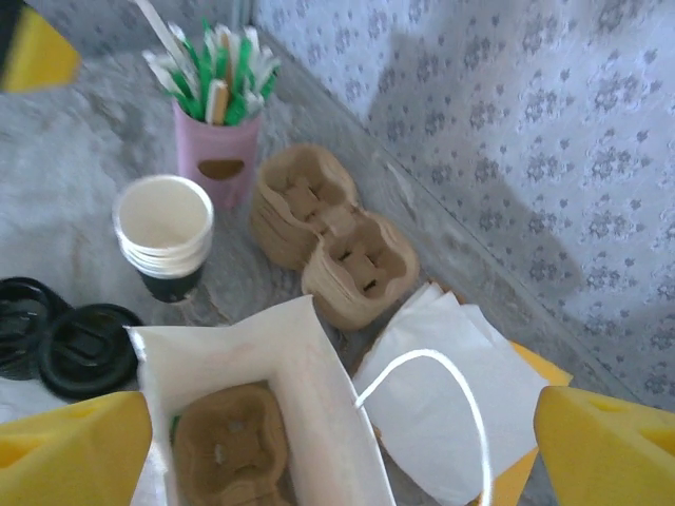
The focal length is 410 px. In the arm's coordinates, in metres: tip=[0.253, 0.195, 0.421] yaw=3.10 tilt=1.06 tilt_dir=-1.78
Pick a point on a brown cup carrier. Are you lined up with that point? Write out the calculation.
Brown cup carrier: at (227, 448)
Spot straight below the gripper: (235, 504)
Error right in the image ~ -0.016 m
Error up in the image ~ 0.048 m
Image right, in the arm's axes = (cos(yaw), sin(yaw)) = (cos(3.10), sin(3.10)) = (-0.999, 0.042)
Image up, in the arm's axes = (-sin(yaw), cos(yaw)) = (-0.042, -0.999)
Move = error right * image right + error up * image up = -0.016 * (-0.999, 0.042) + 0.048 * (-0.042, -0.999) = (0.014, -0.049) m
Goal = tip + move = (0.253, 0.195) + (0.014, -0.049) = (0.267, 0.146) m
Distance to move = sqrt(0.014**2 + (-0.049)**2) = 0.051 m
Lined up (within 0.02 m)? 0.051 >= 0.02, so no
